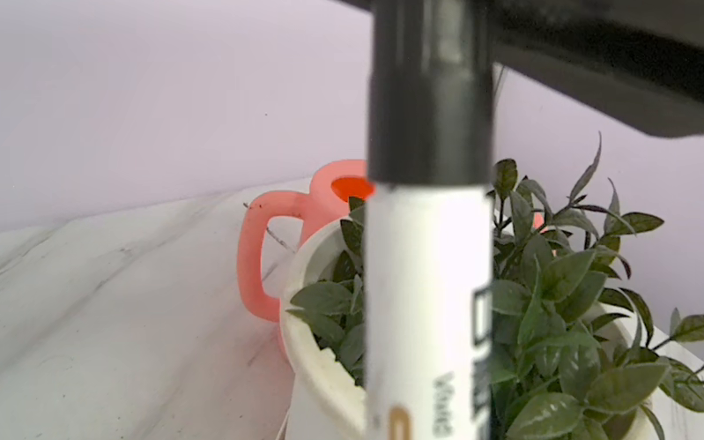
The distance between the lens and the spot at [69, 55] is 43.0 centimeters.
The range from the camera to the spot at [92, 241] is 47.8 centimeters.
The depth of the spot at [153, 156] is 50.9 centimeters.
